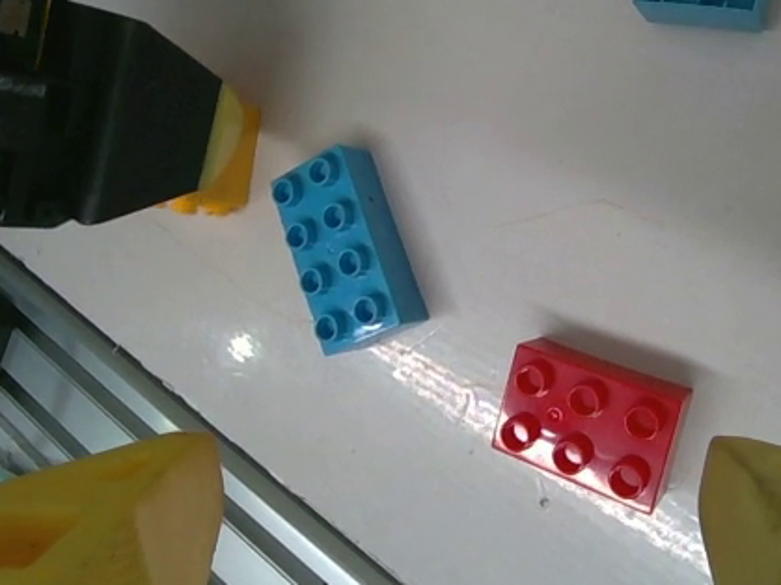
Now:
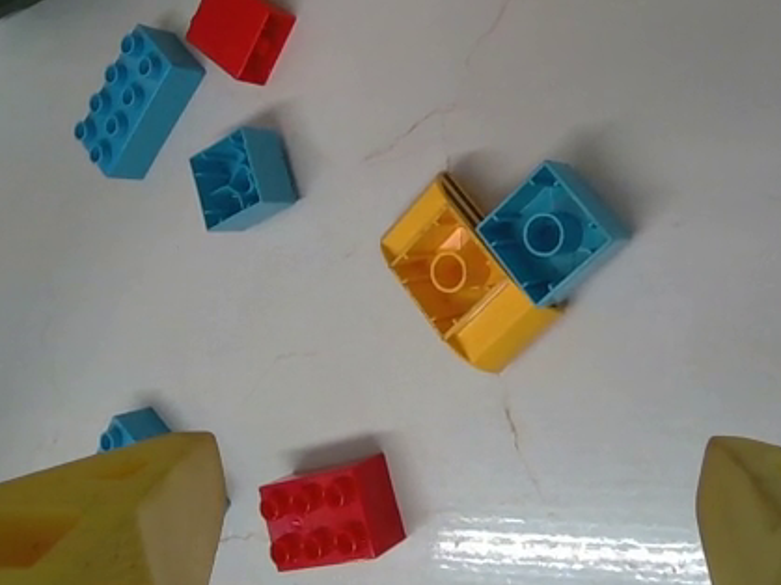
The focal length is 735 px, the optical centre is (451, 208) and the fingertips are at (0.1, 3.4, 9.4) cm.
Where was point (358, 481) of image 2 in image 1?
[673, 419]
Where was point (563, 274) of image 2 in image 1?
out of view
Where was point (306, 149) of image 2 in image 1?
out of view
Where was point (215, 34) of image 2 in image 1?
out of view
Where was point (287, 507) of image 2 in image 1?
[552, 390]
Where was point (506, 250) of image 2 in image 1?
out of view
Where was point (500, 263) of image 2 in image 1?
out of view
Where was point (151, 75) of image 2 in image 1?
out of view
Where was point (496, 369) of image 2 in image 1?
out of view
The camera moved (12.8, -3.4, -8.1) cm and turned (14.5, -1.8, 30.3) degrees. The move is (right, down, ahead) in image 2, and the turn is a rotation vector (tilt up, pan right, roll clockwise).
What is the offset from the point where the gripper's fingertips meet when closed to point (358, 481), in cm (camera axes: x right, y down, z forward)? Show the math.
Match in image 1: (673, 419)
Lens distortion: small
With the camera's turn undone = (673, 419) rotated by (-14.5, 1.8, -30.3) degrees = (854, 465)
Disparity in x = 854 - 358 = 496 px
Pixels from centre = 854 - 451 = 403 px
Depth = (focal length × move right - pixels from centre × move ahead) / disparity = (735 × 12.8 - 403 × (-8.1)) / 496 = (9408 - (-3264.3)) / 496 = 12672.3 / 496 = 25.5 cm
Right of the camera = (x - centre x) × depth / focal length = (358 - 451) × 25.5 / 735 = -3.2 cm
Down from the camera = (y - centre y) × depth / focal length = (481 - 208) × 25.5 / 735 = 9.5 cm
Offset = (right, down, depth) - fingertips = (-3.2, 9.5, 25.5) - (0.1, 3.4, 9.4) = (-3.3, 6.1, 16.1) cm
Would closing now pinch that exact spot? no
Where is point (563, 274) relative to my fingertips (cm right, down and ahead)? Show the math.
Match in image 1: out of view, so can't triangulate
Estimated depth ≈ 21.8 cm
Right of the camera = (x - centre x) × depth / focal length = (563 - 451) × 21.8 / 735 = 3.3 cm
Down from the camera = (y - centre y) × depth / focal length = (274 - 208) × 21.8 / 735 = 2.0 cm
Offset = (right, down, depth) - fingertips = (3.3, 2.0, 21.8) - (0.1, 3.4, 9.4) = (3.2, -1.4, 12.4) cm
Would closing now pinch that exact spot? no
